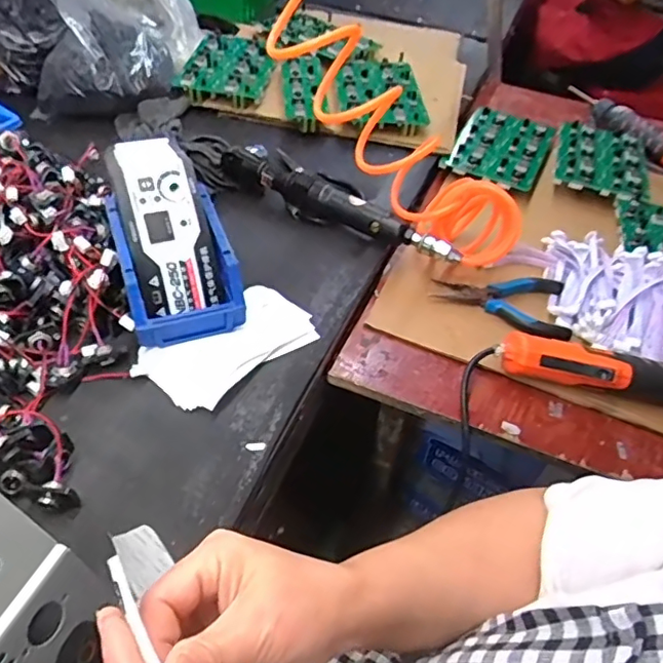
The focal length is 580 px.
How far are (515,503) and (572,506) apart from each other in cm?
3.5

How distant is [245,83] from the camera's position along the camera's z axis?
87.6cm

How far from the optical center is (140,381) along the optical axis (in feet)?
1.654

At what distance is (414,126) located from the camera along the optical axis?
871mm

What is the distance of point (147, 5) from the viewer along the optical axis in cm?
92.2

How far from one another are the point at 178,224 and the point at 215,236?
35 millimetres

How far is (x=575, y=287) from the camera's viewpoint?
684 mm

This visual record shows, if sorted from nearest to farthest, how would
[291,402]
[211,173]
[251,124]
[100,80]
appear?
[291,402]
[211,173]
[100,80]
[251,124]

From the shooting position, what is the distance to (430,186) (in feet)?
2.832

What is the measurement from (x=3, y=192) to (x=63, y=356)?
168 mm

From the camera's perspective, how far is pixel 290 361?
537mm

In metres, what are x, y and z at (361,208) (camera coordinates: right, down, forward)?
(0.035, -0.142, 0.665)

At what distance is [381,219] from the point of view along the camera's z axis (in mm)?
656

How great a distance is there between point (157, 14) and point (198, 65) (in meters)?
0.120

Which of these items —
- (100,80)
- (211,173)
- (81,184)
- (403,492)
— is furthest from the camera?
(403,492)

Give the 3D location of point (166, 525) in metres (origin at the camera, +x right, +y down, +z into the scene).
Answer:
(-0.121, 0.143, 0.423)

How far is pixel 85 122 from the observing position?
2.704ft

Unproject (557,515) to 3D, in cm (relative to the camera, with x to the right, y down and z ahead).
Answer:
(14.7, 11.9, 37.3)

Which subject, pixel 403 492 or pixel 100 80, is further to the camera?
pixel 403 492

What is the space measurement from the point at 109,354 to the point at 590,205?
738 millimetres

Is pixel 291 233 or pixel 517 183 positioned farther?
pixel 517 183

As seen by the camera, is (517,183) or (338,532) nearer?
(517,183)

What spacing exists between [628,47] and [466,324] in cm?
208.4
